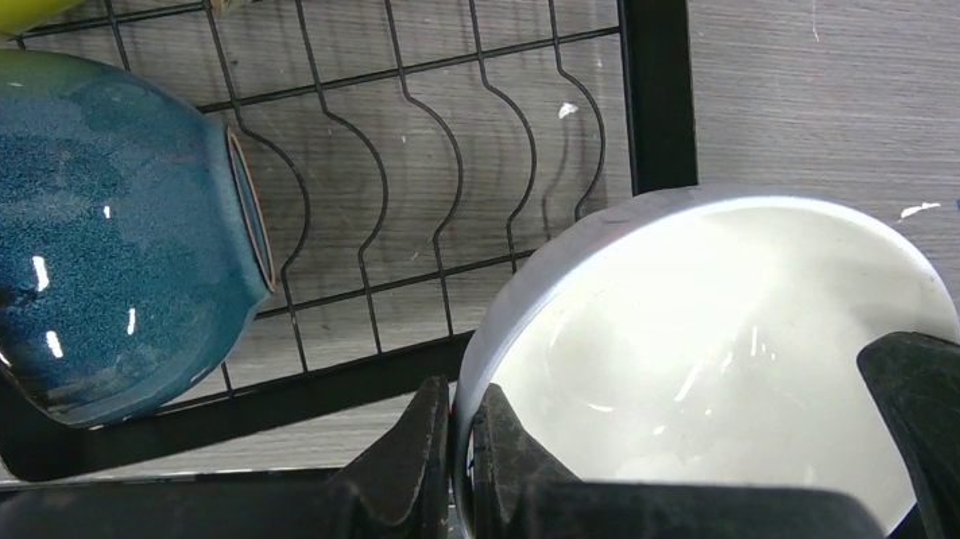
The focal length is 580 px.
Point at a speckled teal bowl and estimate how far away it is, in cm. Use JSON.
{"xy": [85, 243], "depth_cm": 14.9}
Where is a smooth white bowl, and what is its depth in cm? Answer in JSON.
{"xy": [732, 338], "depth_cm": 17.0}
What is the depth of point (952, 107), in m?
0.33
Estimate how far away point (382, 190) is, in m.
0.28
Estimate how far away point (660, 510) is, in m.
0.03
